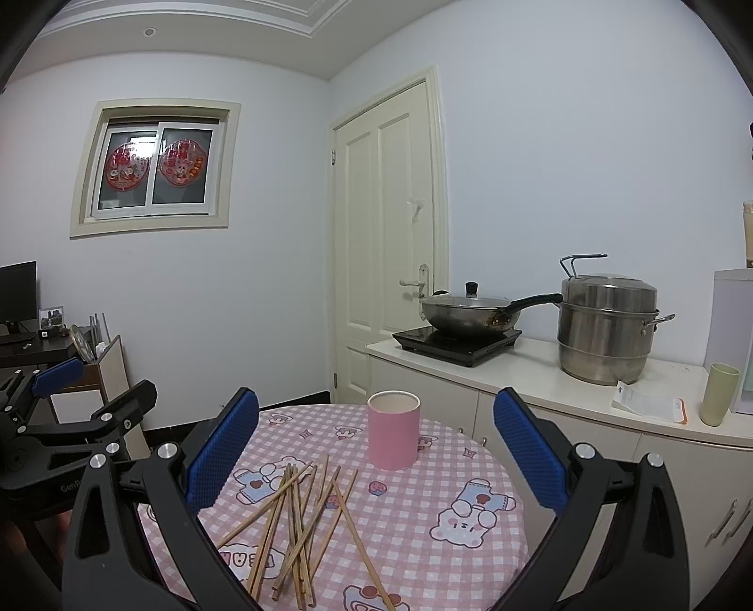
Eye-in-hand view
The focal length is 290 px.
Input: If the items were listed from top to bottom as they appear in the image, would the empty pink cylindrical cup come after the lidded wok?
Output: yes
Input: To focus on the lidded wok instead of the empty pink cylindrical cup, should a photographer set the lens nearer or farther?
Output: farther
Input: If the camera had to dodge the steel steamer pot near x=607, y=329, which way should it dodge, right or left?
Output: left
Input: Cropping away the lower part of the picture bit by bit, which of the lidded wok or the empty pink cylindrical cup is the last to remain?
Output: the lidded wok
